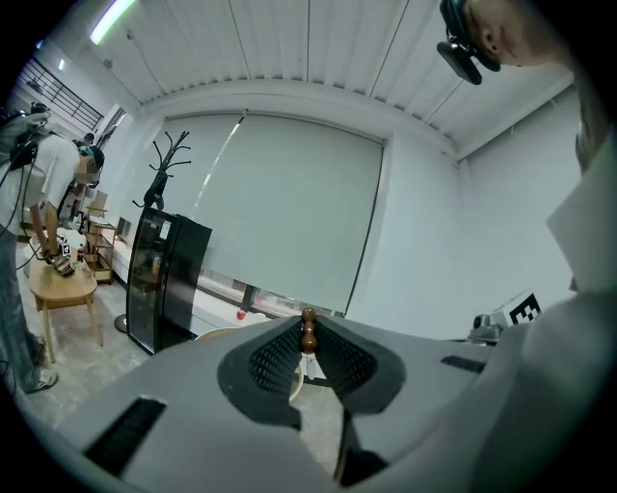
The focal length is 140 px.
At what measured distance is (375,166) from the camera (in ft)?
4.665

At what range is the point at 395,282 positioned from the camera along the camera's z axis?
108.9 cm

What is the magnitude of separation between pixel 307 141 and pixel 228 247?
1.421 metres

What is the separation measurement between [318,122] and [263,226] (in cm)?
141.3

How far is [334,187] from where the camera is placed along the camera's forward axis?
4.501 feet

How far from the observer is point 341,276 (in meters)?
1.285

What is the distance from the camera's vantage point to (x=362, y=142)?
57.09 inches

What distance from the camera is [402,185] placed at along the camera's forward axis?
118.2cm

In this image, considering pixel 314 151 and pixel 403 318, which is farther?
pixel 314 151

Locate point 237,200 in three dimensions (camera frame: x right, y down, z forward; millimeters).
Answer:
(-714, -448, 1323)

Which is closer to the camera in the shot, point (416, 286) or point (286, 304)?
point (416, 286)

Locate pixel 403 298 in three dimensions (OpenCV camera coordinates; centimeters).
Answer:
(80.4, 45.8, 107.7)

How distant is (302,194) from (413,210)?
1061 millimetres

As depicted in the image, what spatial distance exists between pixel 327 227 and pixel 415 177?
41.32 inches

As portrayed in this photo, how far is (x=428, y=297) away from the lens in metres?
1.085

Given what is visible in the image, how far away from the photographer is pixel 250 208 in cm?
131.9

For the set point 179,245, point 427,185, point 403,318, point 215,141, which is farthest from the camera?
point 215,141
